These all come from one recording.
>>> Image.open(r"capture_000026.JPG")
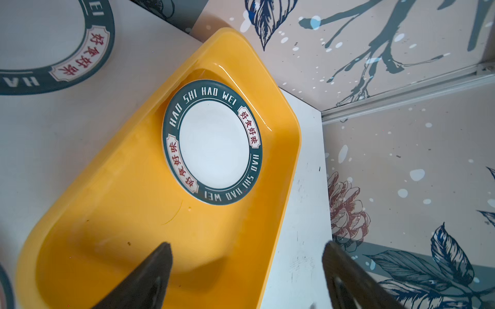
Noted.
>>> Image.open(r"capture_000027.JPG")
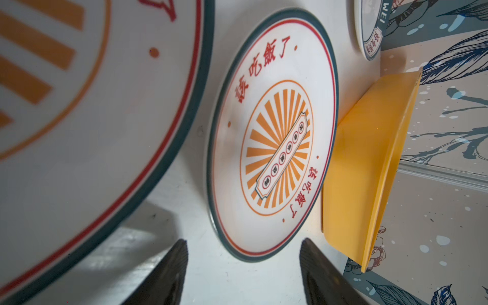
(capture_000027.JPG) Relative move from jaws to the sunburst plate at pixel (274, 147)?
right by 2.8 cm, up by 2.4 cm, forward by 6.7 cm
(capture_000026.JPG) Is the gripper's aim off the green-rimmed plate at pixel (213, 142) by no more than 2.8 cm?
no
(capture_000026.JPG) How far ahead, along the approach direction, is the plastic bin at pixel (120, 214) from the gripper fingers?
about 8.6 cm
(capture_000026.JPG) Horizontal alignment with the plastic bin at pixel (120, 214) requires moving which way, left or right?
left
